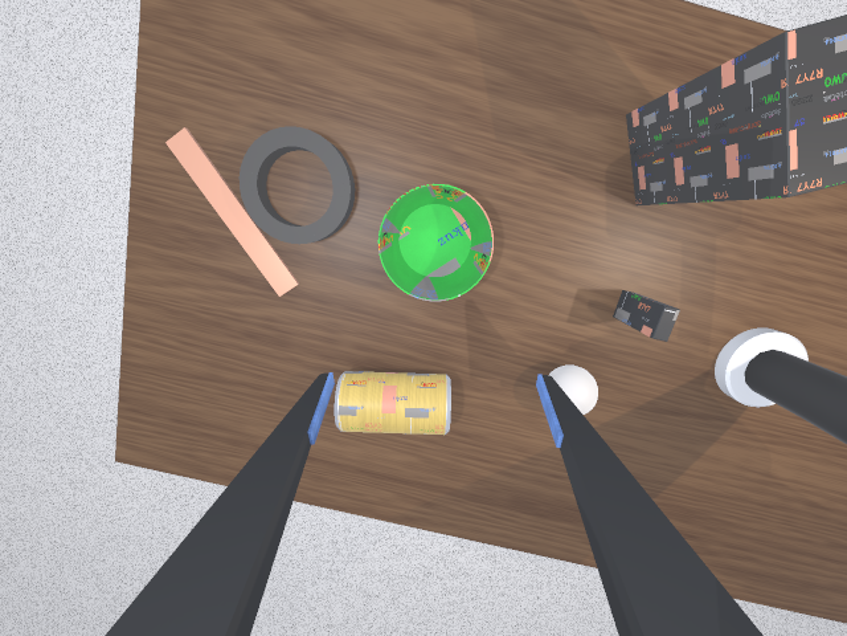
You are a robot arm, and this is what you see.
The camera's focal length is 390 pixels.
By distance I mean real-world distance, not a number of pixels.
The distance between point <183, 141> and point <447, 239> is 28.8 cm.
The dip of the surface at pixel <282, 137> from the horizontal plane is 0°.
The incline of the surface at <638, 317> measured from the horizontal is 90°.
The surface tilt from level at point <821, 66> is 0°.
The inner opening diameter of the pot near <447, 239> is 10.7 cm.
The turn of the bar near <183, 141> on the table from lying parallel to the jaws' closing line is 58°.
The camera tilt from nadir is 15°.
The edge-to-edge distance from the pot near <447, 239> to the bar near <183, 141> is 11.1 cm.
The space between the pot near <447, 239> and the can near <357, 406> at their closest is 9.0 cm.
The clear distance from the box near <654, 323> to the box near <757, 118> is 9.0 cm.
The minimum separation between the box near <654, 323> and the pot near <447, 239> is 16.0 cm.
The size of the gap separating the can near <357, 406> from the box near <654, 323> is 19.5 cm.
